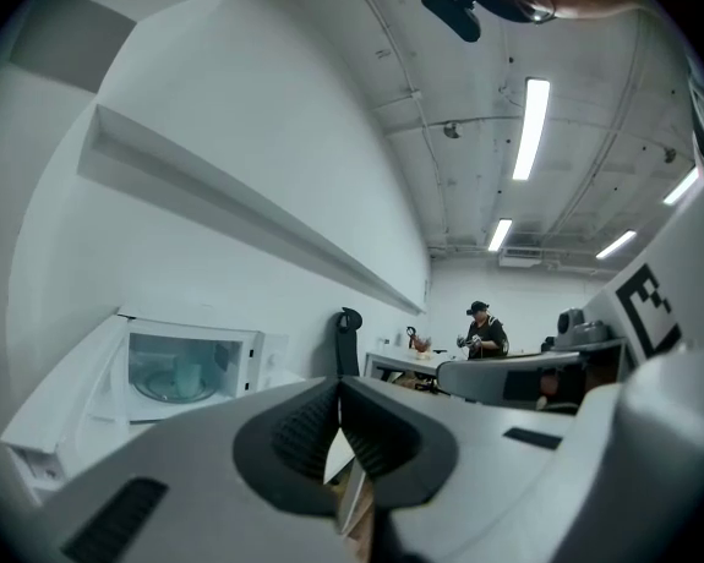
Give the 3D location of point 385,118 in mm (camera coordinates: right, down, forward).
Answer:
(349, -1643, 1502)

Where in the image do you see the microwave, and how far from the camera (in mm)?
(190, 366), 334 mm

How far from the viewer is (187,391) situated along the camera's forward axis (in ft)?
1.042

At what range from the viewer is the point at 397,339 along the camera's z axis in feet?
8.650

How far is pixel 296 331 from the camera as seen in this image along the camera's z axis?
3.178ft

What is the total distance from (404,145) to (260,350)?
2.368m

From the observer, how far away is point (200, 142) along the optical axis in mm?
370

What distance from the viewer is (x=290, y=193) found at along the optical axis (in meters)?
0.700

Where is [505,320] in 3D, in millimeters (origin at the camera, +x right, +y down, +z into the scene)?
(3471, 848, 3489)

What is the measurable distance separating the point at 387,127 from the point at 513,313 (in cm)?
441.8

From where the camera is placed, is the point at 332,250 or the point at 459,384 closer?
the point at 459,384

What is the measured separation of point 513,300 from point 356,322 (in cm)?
427.6

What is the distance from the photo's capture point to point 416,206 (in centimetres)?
285.7

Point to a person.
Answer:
(483, 332)

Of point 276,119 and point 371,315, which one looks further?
point 371,315

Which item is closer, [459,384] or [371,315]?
[459,384]

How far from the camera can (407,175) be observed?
225.7 centimetres

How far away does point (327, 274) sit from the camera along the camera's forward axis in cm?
119.2

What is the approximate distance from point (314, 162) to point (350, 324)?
3.280 feet
